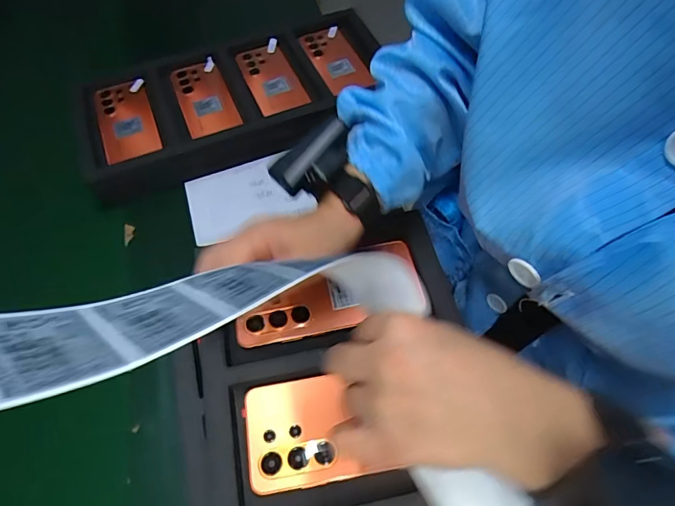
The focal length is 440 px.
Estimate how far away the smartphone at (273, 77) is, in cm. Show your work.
Edges: (256, 48), (288, 110)
Actual size across the view ≈ 11.2 cm
Size in the image = √((288 - 256)² + (110 - 48)²) = 70 px
Distance from the camera = focal length · actual size / size in the image = 440 · 11.2 / 70 = 70.4 cm
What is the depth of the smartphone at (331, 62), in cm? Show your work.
Edges: (325, 29), (364, 86)
Actual size across the view ≈ 11.5 cm
Size in the image = √((364 - 325)² + (86 - 29)²) = 69 px
Distance from the camera = focal length · actual size / size in the image = 440 · 11.5 / 69 = 73.3 cm
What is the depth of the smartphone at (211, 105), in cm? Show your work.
Edges: (192, 65), (216, 133)
Actual size across the view ≈ 11.2 cm
Size in the image = √((216 - 192)² + (133 - 65)²) = 72 px
Distance from the camera = focal length · actual size / size in the image = 440 · 11.2 / 72 = 68.4 cm
